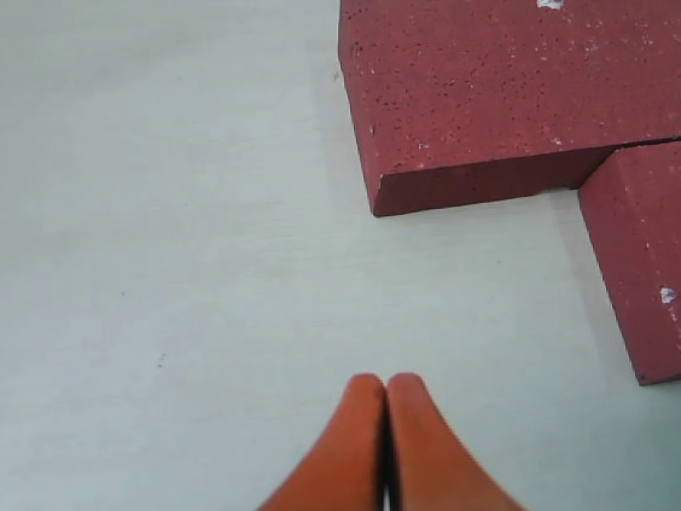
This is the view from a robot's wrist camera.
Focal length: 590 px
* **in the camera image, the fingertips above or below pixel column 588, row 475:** above
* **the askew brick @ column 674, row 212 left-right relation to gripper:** right
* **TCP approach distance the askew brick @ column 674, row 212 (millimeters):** 195
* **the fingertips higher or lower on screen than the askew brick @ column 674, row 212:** lower
